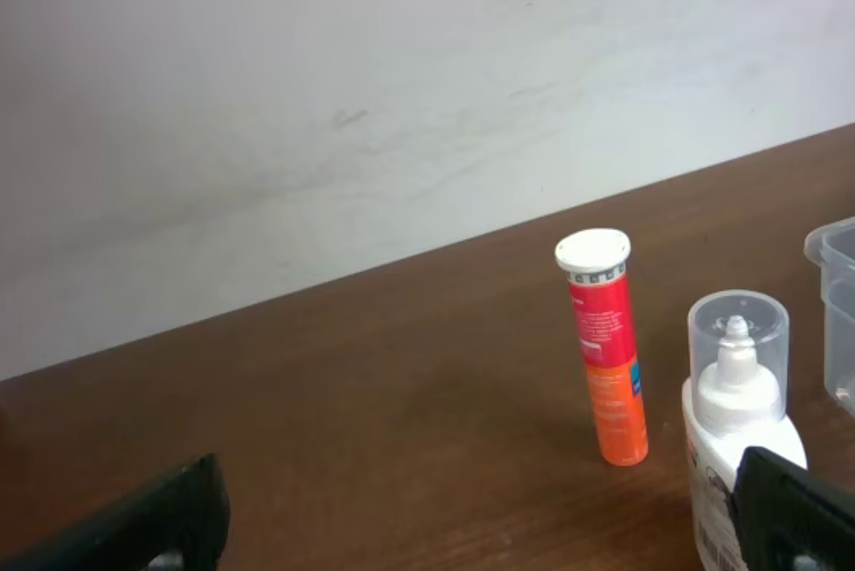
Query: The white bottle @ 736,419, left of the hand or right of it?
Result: right
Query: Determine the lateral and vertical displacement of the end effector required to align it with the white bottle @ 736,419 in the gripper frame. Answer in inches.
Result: 3.4 to the right, 1.8 down
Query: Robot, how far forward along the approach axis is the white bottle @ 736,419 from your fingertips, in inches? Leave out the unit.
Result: 2.8
